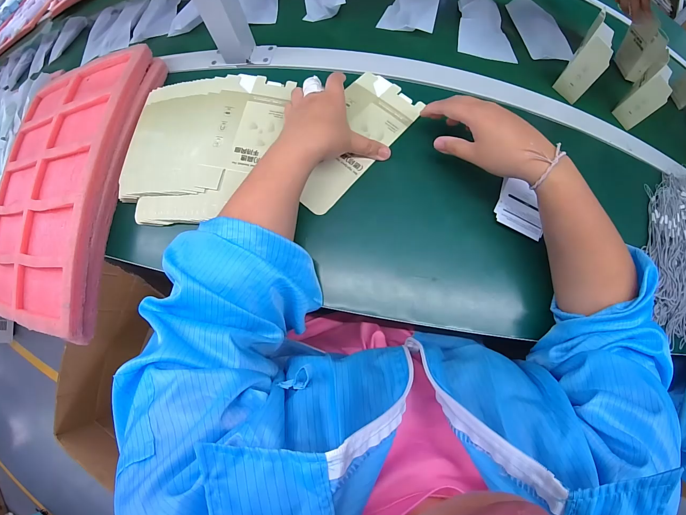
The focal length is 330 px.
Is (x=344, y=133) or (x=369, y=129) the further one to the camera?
(x=369, y=129)

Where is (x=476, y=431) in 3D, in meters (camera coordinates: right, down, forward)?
(0.085, 0.110, 0.176)

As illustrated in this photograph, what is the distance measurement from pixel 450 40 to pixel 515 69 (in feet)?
0.350

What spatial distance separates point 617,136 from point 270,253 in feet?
1.727

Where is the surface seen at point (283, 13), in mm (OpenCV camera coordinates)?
(-100, -397, 420)

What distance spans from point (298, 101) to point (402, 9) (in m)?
0.242

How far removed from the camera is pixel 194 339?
0.247 m

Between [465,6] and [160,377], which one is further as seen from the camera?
[465,6]

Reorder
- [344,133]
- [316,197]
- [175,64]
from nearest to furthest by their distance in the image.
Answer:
[344,133], [316,197], [175,64]

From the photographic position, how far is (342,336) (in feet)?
1.425

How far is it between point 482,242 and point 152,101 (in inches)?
18.31

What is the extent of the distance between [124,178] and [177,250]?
174mm

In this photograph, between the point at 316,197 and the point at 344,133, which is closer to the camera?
the point at 344,133

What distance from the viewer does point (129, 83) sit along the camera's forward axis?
0.345 m

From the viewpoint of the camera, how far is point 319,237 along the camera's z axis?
35.7cm

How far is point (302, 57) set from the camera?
39.5cm

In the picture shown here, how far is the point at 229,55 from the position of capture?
0.378 metres

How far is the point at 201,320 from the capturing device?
10.45 inches

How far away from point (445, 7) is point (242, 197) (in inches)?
16.62

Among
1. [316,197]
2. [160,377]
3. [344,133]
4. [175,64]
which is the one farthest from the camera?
[175,64]

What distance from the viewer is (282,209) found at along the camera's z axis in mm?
292

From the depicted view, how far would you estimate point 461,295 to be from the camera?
331 millimetres

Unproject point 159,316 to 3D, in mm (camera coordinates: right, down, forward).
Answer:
(-163, 52, 257)
